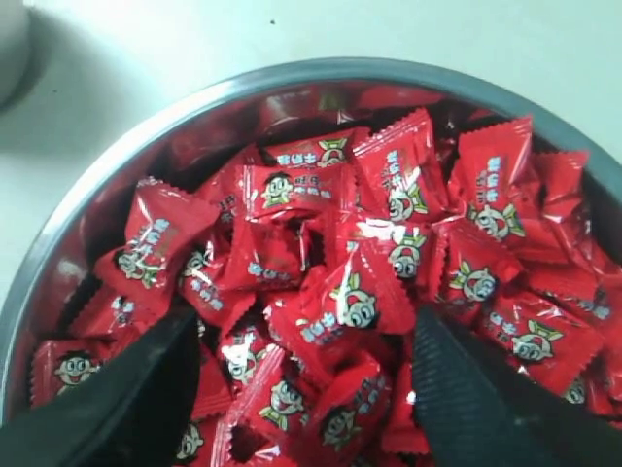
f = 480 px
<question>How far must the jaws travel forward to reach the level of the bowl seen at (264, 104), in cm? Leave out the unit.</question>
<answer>7</answer>
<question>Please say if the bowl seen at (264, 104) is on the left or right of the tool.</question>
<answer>left</answer>
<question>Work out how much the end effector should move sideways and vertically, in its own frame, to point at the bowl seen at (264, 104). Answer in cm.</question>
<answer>left by 1 and up by 5</answer>
